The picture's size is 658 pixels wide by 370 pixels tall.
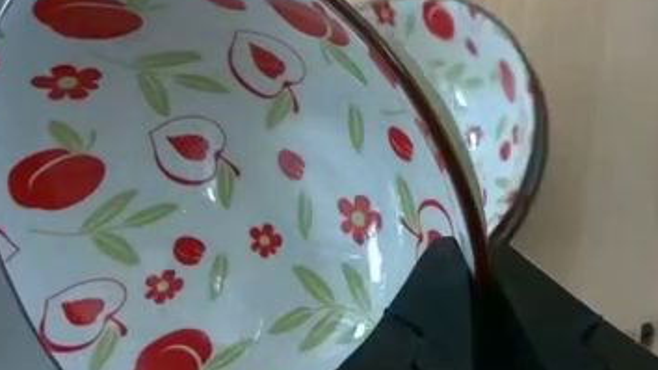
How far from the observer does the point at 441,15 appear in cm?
23.6

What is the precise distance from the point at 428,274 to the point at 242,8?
8.0cm

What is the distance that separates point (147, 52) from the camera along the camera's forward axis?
6.17 inches

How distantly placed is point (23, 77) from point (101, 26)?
24 millimetres

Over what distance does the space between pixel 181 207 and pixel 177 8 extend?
0.180 feet

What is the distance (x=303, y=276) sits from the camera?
0.161 metres

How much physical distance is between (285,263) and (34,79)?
3.01 inches

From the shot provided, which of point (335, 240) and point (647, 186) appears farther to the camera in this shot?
point (647, 186)

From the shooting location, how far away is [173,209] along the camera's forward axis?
17.3 cm

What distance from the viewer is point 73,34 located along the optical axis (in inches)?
6.07

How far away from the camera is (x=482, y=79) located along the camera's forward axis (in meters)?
0.236

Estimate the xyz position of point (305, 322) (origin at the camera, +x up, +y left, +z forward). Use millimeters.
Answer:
(-35, 5, 159)

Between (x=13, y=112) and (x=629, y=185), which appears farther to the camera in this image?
(x=629, y=185)

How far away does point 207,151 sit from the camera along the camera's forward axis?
16.8cm

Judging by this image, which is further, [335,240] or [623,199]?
[623,199]

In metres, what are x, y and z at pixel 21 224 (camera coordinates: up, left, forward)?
(-0.010, 0.077, 0.167)

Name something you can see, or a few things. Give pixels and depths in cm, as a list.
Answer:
- mini bowl [210, 177]: 17.0 cm

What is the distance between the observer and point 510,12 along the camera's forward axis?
0.287 meters
